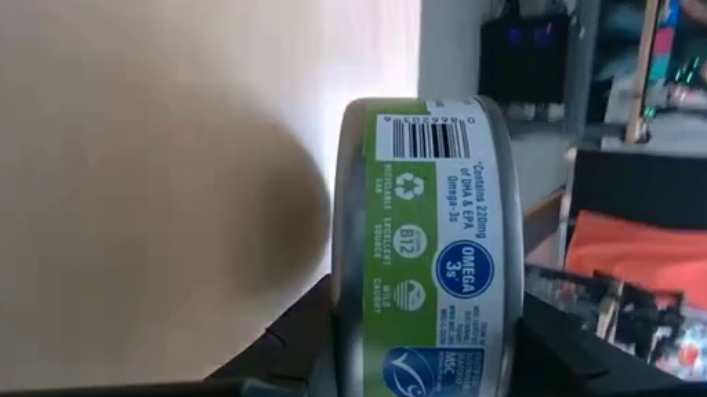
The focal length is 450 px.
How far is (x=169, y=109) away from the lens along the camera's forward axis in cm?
11.3

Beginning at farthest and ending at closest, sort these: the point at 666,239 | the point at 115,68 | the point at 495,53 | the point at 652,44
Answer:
the point at 666,239
the point at 495,53
the point at 652,44
the point at 115,68

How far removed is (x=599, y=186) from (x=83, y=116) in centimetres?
360.9

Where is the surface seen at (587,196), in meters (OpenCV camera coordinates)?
(1.759, -0.015, 3.269)

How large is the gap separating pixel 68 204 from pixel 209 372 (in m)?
0.06

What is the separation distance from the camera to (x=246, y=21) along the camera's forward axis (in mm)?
129

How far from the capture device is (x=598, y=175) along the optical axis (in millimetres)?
3174

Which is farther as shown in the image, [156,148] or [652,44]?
[652,44]

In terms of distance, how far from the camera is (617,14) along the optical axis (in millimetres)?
1915

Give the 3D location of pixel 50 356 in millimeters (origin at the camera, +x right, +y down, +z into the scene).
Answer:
(-65, 34, 97)

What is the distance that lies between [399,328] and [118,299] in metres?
0.07

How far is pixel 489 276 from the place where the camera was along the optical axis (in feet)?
0.25

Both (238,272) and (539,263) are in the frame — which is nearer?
(238,272)

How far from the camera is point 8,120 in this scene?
88mm

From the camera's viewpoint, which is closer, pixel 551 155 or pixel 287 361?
pixel 287 361

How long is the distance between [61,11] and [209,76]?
0.04m

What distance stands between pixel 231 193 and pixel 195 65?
3.5 centimetres

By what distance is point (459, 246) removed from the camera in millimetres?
76

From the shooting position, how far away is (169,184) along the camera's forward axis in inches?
4.52

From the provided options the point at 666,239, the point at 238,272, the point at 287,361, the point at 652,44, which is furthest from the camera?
the point at 666,239

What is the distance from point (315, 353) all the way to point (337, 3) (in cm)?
12.7

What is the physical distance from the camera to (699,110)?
2.62 meters

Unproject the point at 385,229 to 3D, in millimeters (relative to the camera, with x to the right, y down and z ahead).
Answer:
(6, 5, 78)
